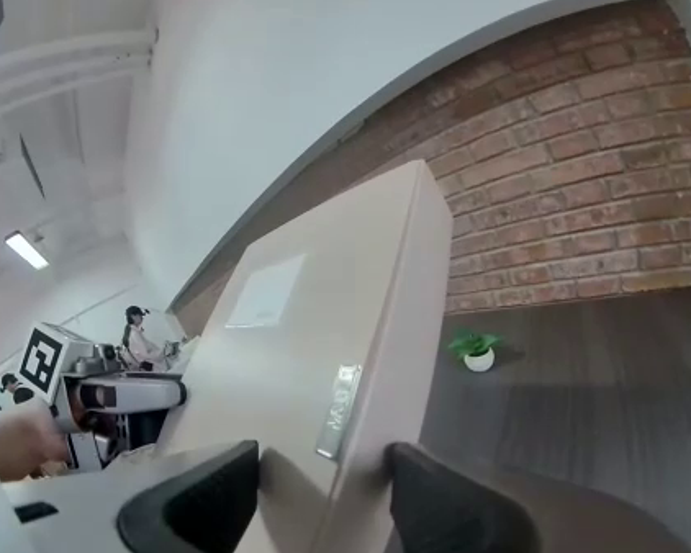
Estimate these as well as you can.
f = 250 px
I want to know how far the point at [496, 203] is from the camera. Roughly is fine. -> About 24 inches.
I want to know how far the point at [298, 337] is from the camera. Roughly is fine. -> About 5 inches.
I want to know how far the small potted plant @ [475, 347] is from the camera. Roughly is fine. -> About 18 inches.
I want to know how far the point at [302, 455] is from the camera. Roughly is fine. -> About 3 inches.
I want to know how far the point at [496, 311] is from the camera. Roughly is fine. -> About 27 inches.
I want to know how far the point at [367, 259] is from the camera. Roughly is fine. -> About 5 inches.
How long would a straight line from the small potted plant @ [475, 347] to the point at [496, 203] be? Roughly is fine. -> About 16 inches.
